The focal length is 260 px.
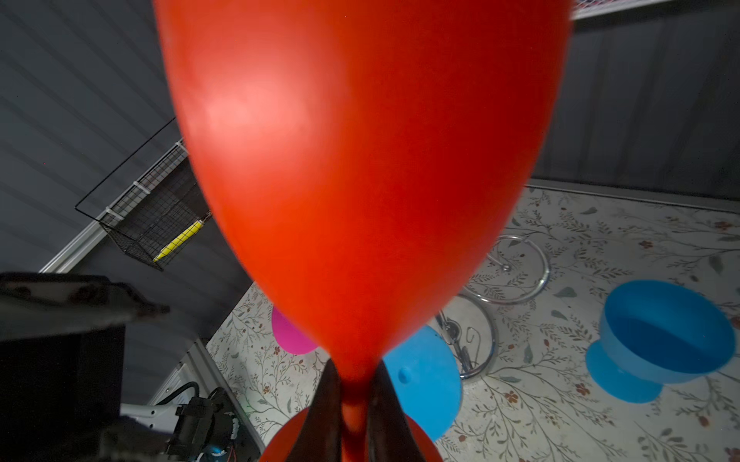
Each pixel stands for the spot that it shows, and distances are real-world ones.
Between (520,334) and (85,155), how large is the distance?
89.1 cm

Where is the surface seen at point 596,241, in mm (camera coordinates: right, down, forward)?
(422, 26, 455)

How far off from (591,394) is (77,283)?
1.803 ft

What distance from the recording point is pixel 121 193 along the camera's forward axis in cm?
58.3

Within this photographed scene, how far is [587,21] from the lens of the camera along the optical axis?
1.180 ft

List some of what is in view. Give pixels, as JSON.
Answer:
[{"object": "bowl", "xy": [360, 160]}]

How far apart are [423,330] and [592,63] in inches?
18.70

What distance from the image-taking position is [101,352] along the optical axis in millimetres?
145

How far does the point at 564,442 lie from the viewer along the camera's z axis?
0.340 m

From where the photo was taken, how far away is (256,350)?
0.655m

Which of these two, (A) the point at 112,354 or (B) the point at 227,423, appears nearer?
(B) the point at 227,423

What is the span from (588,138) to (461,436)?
1.724 ft

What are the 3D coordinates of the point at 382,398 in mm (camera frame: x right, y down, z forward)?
(7, 45, 71)

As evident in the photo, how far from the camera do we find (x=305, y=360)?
1.895ft

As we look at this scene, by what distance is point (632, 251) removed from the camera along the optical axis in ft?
1.389

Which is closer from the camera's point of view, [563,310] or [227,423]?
[227,423]

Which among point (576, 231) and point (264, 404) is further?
point (264, 404)

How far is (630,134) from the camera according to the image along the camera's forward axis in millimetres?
431
